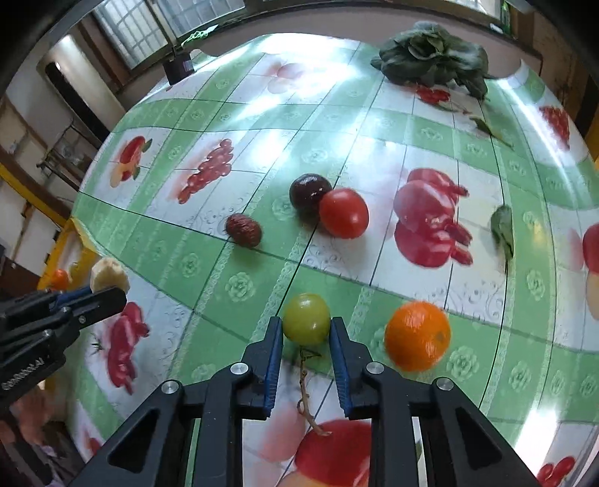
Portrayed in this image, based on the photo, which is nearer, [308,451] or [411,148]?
[308,451]

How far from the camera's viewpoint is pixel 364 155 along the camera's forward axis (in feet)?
0.574

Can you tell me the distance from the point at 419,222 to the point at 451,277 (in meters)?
0.044

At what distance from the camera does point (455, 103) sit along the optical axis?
188 mm

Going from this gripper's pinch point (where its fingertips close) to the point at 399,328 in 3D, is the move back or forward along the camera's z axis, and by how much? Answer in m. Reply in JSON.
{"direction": "back", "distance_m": 0.030}

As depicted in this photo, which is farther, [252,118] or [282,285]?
[252,118]

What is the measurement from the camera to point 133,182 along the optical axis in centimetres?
25.1

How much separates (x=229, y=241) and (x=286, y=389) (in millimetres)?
113

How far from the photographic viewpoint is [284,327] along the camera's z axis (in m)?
0.117

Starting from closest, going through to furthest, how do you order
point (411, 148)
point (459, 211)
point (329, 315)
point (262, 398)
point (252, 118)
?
point (262, 398), point (329, 315), point (459, 211), point (411, 148), point (252, 118)

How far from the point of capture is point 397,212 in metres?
0.149

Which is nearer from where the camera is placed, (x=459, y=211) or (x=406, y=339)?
(x=406, y=339)

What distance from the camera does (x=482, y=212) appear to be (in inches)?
5.26

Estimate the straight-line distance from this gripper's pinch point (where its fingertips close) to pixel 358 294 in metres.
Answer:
0.039

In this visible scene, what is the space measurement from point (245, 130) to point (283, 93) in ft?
0.288

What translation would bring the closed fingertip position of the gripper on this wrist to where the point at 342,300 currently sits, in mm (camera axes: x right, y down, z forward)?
(23, -16, 6)

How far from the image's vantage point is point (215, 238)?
0.174 meters

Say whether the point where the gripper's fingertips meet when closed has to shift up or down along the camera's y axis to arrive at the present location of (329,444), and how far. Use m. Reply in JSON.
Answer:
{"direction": "down", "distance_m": 0.067}

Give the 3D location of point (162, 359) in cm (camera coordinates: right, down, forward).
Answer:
(-10.8, 7.2, 14.6)

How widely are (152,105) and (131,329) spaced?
0.366 metres

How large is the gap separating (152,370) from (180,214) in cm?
14.4

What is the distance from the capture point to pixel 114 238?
222mm

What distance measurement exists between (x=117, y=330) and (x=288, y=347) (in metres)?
0.176

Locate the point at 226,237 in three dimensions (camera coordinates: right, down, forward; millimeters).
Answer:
(-58, -22, 171)

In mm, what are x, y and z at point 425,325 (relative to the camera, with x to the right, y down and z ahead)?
(57, 27, 92)

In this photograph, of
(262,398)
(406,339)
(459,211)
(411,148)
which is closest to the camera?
(262,398)

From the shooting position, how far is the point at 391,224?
146mm
